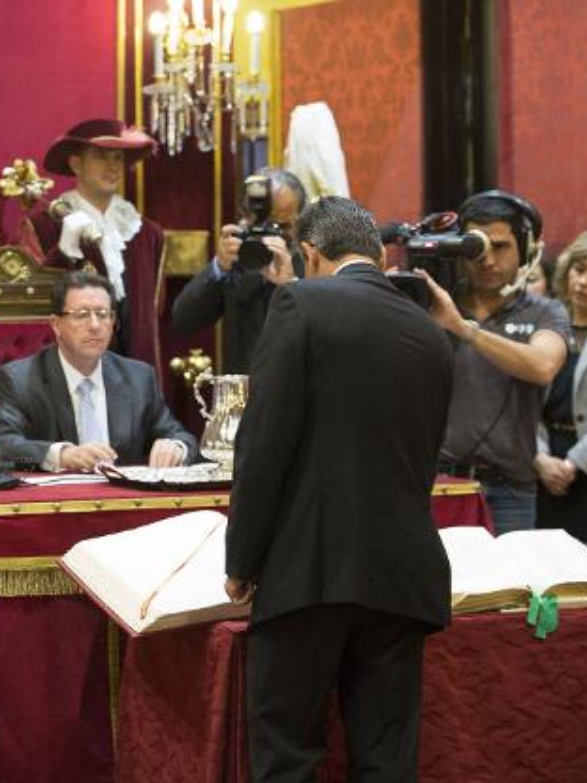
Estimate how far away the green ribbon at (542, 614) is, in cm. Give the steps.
Edge pixels: (542, 594), (542, 639)
Physical size ≈ 9.6 cm
Size in the image = 639 - 594 = 45 px
Focal length ≈ 3350 px
Distance = focal length * physical size / size in the image = 3350 * 9.6 / 45 = 714.7 cm
